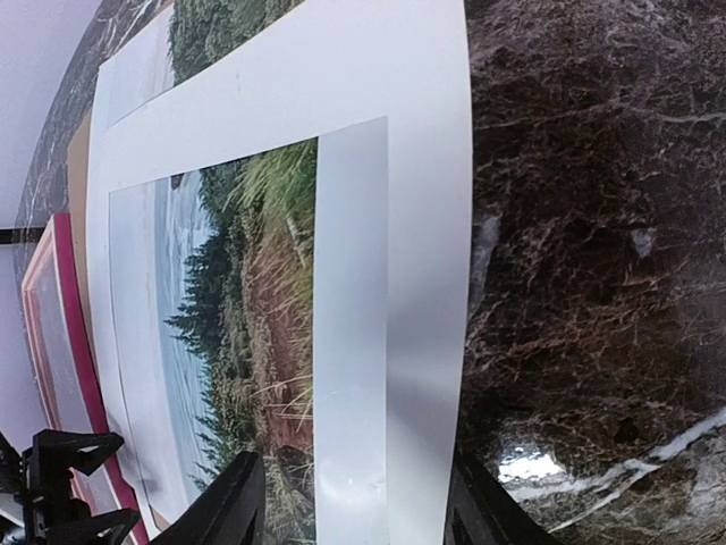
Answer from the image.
[INFO] the spot at pixel 44,183/the spot at pixel 153,478 farther from lens: The spot at pixel 44,183
[INFO] measured depth of the spot at pixel 176,130: 18.9 cm
[INFO] more distant of the spot at pixel 49,273 / the spot at pixel 689,242: The spot at pixel 49,273
[INFO] the spot at pixel 602,487 depth: 9.1 cm
[INFO] the spot at pixel 336,307 depth (from camera): 13.7 cm
[INFO] distance from the spot at pixel 689,242 to the spot at pixel 176,130: 23.0 cm
